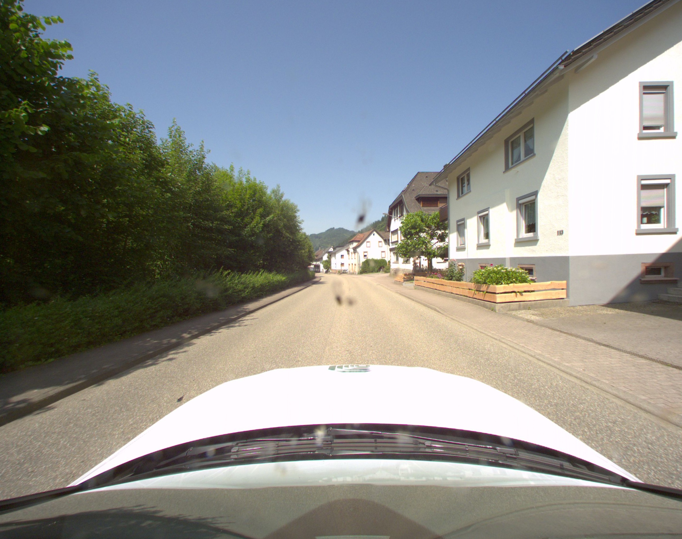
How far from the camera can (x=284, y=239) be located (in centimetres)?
2525

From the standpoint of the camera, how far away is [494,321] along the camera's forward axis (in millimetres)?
6886

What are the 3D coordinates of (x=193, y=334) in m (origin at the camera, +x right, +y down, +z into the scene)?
(-3.90, 1.67, 6.55)

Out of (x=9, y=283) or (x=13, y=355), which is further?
(x=9, y=283)

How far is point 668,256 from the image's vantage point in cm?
807

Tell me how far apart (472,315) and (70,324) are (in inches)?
379

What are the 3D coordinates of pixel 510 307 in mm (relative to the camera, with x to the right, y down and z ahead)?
(5258, 1250, 8143)

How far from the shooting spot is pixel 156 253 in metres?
9.98

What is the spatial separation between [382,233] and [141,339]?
69051mm

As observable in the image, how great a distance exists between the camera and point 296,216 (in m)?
24.6

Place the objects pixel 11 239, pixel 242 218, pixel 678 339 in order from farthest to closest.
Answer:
pixel 242 218
pixel 11 239
pixel 678 339

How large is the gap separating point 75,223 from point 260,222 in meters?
13.4

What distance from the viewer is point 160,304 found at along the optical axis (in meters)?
6.94

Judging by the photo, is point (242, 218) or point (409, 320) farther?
point (242, 218)

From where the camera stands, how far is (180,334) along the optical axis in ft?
21.6

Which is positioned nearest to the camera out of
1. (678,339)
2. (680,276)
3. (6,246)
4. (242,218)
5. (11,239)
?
(678,339)

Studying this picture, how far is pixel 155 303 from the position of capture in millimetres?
6843

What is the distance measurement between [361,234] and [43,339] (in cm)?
7036

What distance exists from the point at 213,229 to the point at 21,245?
8.07 metres

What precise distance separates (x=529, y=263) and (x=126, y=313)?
13.0m

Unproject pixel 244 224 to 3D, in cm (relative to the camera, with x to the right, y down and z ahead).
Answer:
(-787, -328, 1973)

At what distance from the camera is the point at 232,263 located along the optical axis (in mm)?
16143

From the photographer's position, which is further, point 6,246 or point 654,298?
point 654,298
